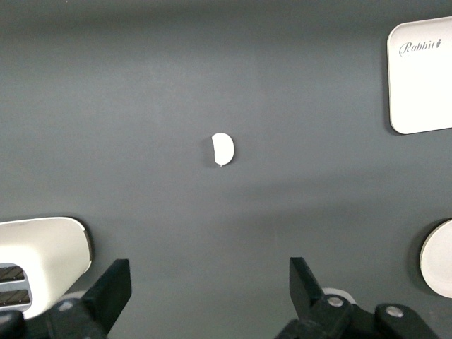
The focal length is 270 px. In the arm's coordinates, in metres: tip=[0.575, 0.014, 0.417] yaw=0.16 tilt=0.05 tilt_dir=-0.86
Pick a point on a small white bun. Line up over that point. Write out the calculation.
Small white bun: pixel (222, 149)
Where the gripper would land: (218, 175)
Gap right in the picture ≈ 0.011 m
Gap up in the picture ≈ 0.057 m
Picture right, in the arm's axes = (cos(yaw), sin(yaw)) = (cos(0.16), sin(0.16)) = (0.987, 0.159)
Picture up, in the arm's axes = (-sin(yaw), cos(yaw)) = (-0.159, 0.987)
Move = gap right × picture right + gap up × picture up = 0.011 × (0.987, 0.159) + 0.057 × (-0.159, 0.987) = (0.002, 0.058) m
Target = tip + move = (0.575, 0.014) + (0.002, 0.058) = (0.577, 0.072) m
Distance to move = √(0.002² + 0.058²) = 0.058 m
Lined up to begin with (within 0.02 m)? 0.058 ≥ 0.02, so no
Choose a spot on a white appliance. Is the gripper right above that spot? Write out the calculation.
White appliance: pixel (42, 248)
Where the gripper would land: (218, 175)
Gap right in the picture ≈ -0.292 m
Gap up in the picture ≈ -0.097 m
Picture right, in the arm's axes = (cos(yaw), sin(yaw)) = (cos(0.16), sin(0.16)) = (0.987, 0.159)
Picture up, in the arm's axes = (-sin(yaw), cos(yaw)) = (-0.159, 0.987)
Move = gap right × picture right + gap up × picture up = -0.292 × (0.987, 0.159) + (-0.097) × (-0.159, 0.987) = (-0.273, -0.142) m
Target = tip + move = (0.575, 0.014) + (-0.273, -0.142) = (0.302, -0.128) m
Distance to move = √((-0.273)² + (-0.142)²) = 0.308 m
Lined up (within 0.02 m)? 0.308 ≥ 0.02, so no
